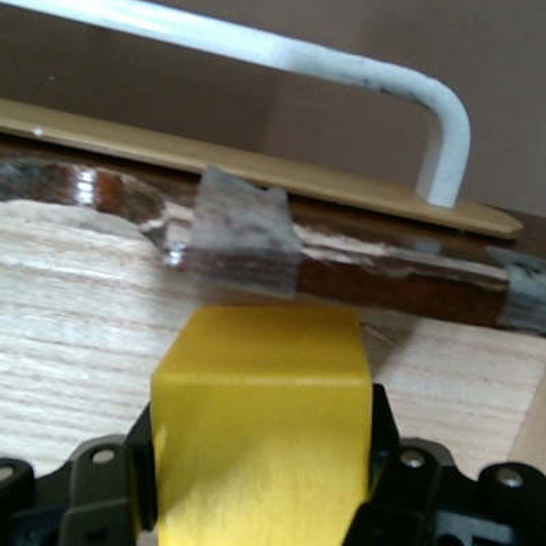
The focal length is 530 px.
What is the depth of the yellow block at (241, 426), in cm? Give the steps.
Physical span ≈ 4.9 cm
Endpoints: (153, 426), (370, 426)
Span in pixels = 370 - 153 = 217 px
Distance = focal length * physical span / span in pixels = 530 * 4.9 / 217 = 12.0 cm
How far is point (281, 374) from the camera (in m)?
0.120
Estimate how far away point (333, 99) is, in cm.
26.6
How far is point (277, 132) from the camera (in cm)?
27.0
